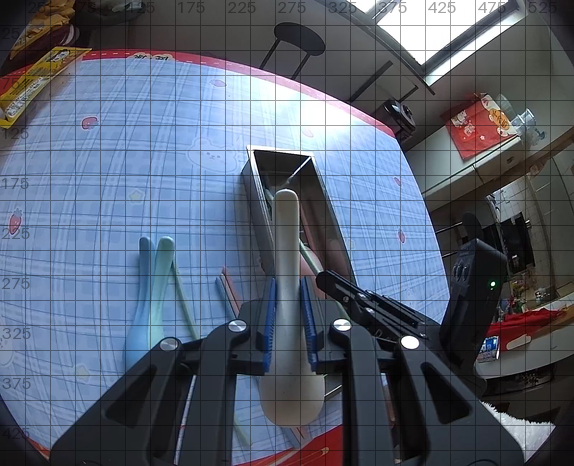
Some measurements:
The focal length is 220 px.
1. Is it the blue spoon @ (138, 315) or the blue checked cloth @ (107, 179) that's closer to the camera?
the blue spoon
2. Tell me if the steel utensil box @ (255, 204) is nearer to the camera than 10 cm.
no
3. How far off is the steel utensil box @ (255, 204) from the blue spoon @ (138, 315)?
roughly 16.5 cm
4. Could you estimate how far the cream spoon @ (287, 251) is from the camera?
roughly 12.9 cm
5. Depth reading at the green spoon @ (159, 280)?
roughly 17.2 cm
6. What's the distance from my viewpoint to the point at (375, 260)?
roughly 33.6 cm
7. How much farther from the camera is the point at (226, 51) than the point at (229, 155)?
roughly 53.9 cm
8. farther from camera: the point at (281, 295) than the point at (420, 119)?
no
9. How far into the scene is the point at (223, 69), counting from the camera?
roughly 32.9 cm
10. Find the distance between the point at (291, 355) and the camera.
roughly 10.0 cm
